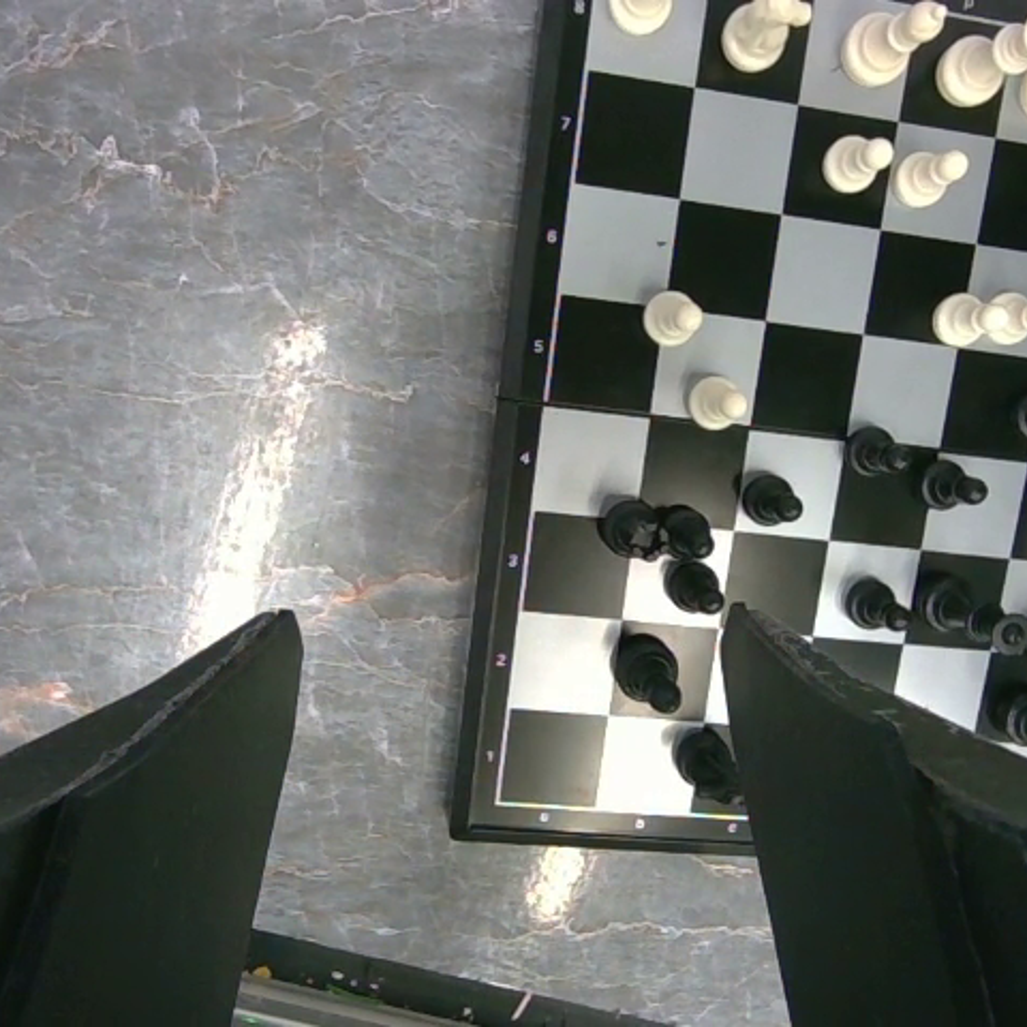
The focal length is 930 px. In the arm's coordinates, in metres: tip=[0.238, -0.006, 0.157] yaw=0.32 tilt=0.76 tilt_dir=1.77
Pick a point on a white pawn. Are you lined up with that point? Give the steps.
White pawn: pixel (882, 41)
Where the gripper would land if it went straight down: (463, 514)
Offset right in the picture: about 0.118 m
Offset up in the picture: about 0.137 m
Picture right, in the arm's axes = (cos(yaw), sin(yaw)) = (cos(0.32), sin(0.32)) = (0.949, 0.315)
Picture up, in the arm's axes = (-sin(yaw), cos(yaw)) = (-0.315, 0.949)
Move = offset right * picture right + offset up * picture up = 0.118 * (0.949, 0.315) + 0.137 * (-0.315, 0.949) = (0.069, 0.167) m
Goal = tip + move = (0.238, -0.006) + (0.069, 0.167) = (0.307, 0.161) m
Distance to move = sqrt(0.069^2 + 0.167^2) = 0.181 m
Lined up (within 0.02 m)? 0.181 >= 0.02, so no
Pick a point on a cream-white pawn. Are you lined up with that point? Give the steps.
Cream-white pawn: pixel (717, 405)
Where the gripper would land if it went straight down: (463, 514)
Offset right in the picture: about 0.074 m
Offset up in the picture: about 0.035 m
Picture right, in the arm's axes = (cos(yaw), sin(yaw)) = (cos(0.32), sin(0.32)) = (0.949, 0.315)
Picture up, in the arm's axes = (-sin(yaw), cos(yaw)) = (-0.315, 0.949)
Move = offset right * picture right + offset up * picture up = 0.074 * (0.949, 0.315) + 0.035 * (-0.315, 0.949) = (0.059, 0.057) m
Goal = tip + move = (0.238, -0.006) + (0.059, 0.057) = (0.297, 0.051) m
Distance to move = sqrt(0.059^2 + 0.057^2) = 0.082 m
Lined up (within 0.02 m)? 0.082 >= 0.02, so no
